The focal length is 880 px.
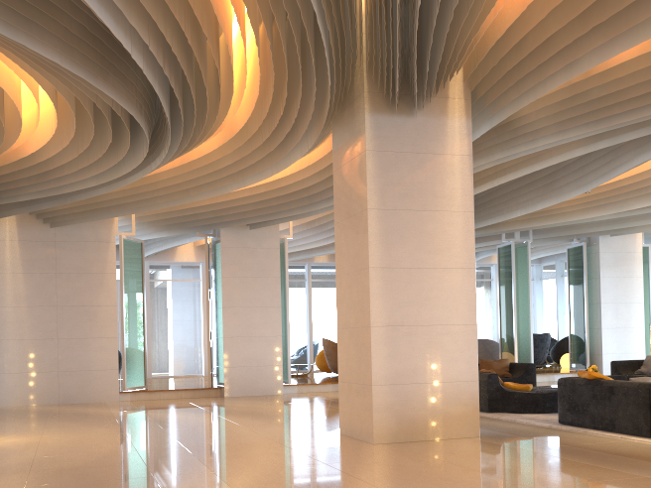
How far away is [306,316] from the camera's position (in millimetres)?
26885

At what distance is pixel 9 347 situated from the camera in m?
17.6

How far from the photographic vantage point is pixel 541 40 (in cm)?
804

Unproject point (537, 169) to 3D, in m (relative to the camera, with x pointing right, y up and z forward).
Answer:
(3.06, 1.08, 12.69)

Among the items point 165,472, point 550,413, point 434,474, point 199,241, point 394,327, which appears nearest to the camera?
point 434,474

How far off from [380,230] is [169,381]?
14.4 meters

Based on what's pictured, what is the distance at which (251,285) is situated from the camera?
61.4 feet

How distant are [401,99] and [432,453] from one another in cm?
383

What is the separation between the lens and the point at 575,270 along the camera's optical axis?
21.9 meters

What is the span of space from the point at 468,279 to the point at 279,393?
32.0ft

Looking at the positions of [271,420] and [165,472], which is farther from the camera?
[271,420]

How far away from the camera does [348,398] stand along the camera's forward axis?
9990 millimetres

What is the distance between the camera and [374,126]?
955 cm

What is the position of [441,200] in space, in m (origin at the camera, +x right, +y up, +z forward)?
(1.27, 0.47, 9.66)

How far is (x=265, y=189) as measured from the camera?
16093 mm

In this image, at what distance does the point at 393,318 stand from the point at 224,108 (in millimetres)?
3715

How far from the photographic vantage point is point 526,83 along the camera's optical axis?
8938mm

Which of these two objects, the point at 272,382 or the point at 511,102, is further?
the point at 272,382

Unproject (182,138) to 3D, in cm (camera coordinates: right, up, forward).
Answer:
(-187, 137, 1192)

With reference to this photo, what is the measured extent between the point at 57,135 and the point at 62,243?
5.71m

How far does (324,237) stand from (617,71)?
1238cm

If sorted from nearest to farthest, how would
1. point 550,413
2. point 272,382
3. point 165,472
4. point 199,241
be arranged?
1. point 165,472
2. point 550,413
3. point 272,382
4. point 199,241

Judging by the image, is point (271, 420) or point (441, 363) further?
point (271, 420)
